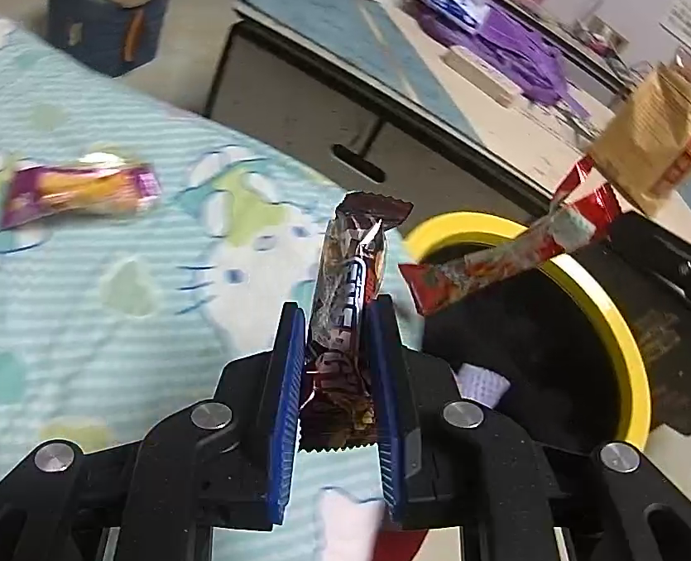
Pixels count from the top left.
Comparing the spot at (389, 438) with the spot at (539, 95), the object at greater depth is the spot at (539, 95).
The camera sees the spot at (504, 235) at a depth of 46.8cm.
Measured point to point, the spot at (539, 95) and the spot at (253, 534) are 105.3cm apart.
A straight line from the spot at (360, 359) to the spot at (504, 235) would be 38.3cm long.
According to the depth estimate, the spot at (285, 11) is 78.5cm from the camera.
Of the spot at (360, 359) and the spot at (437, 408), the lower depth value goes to the spot at (437, 408).
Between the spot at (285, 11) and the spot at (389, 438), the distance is 86.2cm.
